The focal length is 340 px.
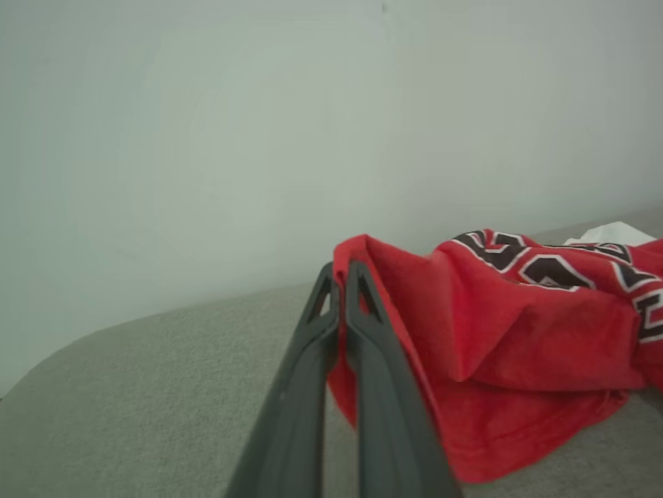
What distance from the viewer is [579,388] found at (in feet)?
0.57

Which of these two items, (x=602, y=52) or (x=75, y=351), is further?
(x=602, y=52)

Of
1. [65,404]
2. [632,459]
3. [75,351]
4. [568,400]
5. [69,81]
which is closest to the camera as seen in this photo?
[632,459]

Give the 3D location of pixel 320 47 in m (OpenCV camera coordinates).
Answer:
(-0.013, -0.243, 0.409)

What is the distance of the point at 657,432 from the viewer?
15.0cm

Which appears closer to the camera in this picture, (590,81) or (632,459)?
(632,459)

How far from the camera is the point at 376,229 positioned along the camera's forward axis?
49.5 cm

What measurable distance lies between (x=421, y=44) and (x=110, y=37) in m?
0.37

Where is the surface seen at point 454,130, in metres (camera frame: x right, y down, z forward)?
(0.166, -0.161, 0.455)

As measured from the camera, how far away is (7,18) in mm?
367

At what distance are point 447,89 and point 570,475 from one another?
1.415ft

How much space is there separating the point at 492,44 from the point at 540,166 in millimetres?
182

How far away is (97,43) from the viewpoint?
0.39m

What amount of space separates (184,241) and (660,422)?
50.2 cm

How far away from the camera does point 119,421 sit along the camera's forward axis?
20.4cm

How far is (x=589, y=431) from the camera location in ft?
0.53

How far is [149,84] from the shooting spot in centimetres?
40.6
